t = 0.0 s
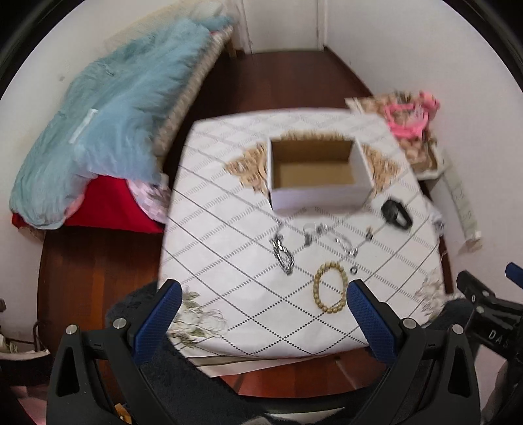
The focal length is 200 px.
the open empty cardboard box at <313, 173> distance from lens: 15.6 inches.
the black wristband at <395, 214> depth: 12.5 inches.
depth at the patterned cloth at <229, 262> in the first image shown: 13.6 inches.
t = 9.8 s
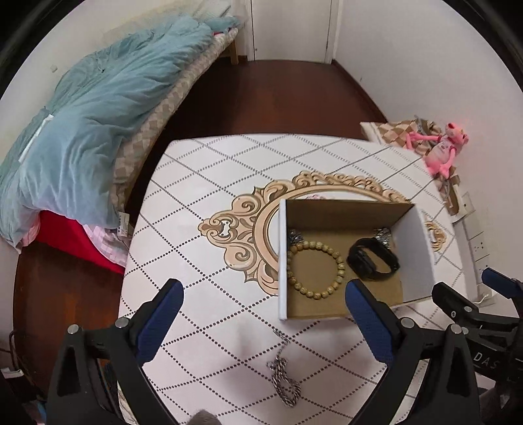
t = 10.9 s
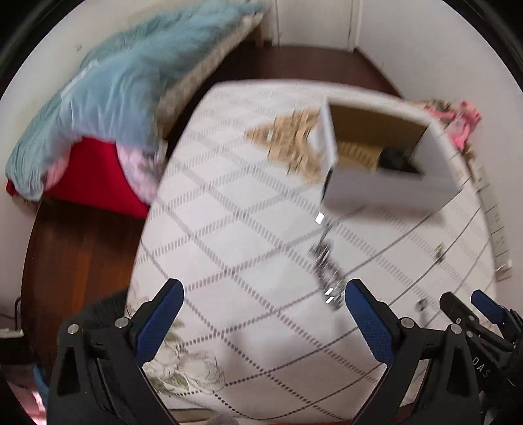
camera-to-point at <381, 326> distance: 2.6 inches.
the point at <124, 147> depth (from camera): 12.9 inches.
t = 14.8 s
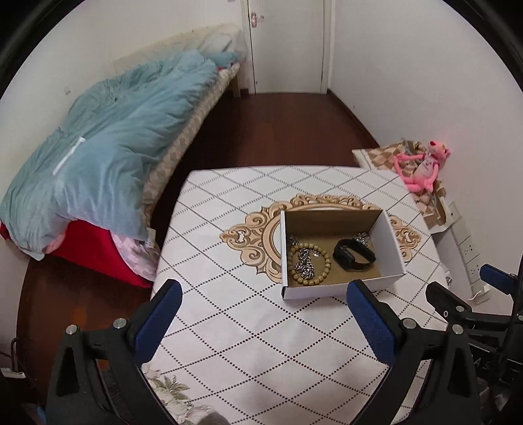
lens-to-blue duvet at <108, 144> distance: 13.3 inches.
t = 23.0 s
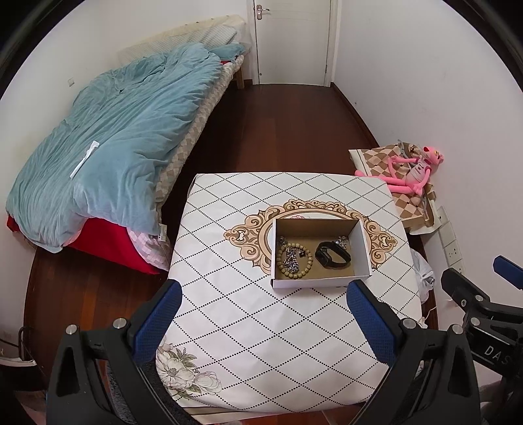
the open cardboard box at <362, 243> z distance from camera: 13.7 inches.
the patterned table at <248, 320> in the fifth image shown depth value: 13.6 inches.
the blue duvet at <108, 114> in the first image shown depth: 14.3 inches.
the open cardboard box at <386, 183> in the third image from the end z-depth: 6.8 inches.
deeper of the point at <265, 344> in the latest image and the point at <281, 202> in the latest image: The point at <281, 202> in the latest image.
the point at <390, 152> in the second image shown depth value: 13.3 inches.
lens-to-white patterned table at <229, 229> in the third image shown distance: 8.9 inches.
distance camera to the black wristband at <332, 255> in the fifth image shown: 16.0 inches.
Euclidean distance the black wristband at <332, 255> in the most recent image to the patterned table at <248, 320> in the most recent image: 8.5 inches.
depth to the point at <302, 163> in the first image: 16.2 inches.
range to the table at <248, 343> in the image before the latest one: 9.9 inches.
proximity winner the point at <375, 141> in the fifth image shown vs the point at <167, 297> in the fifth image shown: The point at <167, 297> in the fifth image shown.
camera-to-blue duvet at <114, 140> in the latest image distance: 16.3 inches.
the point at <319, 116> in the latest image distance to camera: 60.4 inches.
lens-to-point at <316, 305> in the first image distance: 11.8 inches.
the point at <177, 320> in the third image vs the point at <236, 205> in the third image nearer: The point at <177, 320> in the third image.
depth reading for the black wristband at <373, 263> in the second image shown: 8.1 inches.
